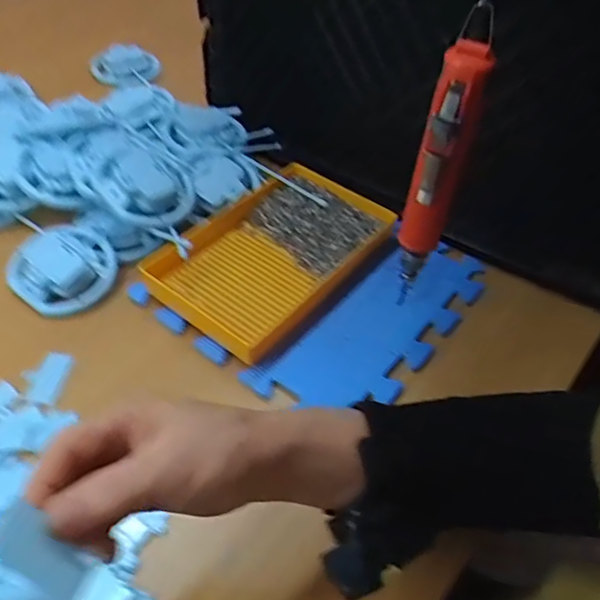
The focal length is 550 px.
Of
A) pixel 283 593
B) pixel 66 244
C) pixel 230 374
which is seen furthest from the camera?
pixel 66 244

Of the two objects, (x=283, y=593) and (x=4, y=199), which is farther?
(x=4, y=199)

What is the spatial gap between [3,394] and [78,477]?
0.273 m

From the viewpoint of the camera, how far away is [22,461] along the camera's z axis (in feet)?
1.437

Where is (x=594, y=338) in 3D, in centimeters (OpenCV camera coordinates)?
(29.4, 3.9, 55.0)

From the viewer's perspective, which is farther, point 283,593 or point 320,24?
point 320,24

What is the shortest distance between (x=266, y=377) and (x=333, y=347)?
72mm

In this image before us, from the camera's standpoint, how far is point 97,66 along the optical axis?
906mm

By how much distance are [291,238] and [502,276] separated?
0.244 meters

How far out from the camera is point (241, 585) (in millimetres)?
384

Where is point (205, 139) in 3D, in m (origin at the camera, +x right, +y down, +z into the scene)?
(-0.118, -0.200, 0.686)

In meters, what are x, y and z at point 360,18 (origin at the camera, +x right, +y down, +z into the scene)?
(0.060, -0.277, 0.543)

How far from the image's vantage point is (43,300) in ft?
1.802

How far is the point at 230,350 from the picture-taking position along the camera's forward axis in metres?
0.511

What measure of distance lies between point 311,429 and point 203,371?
24.2 centimetres

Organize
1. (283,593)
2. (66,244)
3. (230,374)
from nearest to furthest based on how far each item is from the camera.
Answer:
(283,593) < (230,374) < (66,244)

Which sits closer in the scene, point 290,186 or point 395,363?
point 395,363

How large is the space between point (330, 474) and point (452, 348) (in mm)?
274

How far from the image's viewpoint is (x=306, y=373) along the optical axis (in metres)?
0.512

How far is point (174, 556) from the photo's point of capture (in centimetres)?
39.9

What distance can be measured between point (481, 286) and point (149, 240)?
1.202 feet

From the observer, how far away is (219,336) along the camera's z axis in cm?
51.5

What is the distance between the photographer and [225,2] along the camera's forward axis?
0.647 m
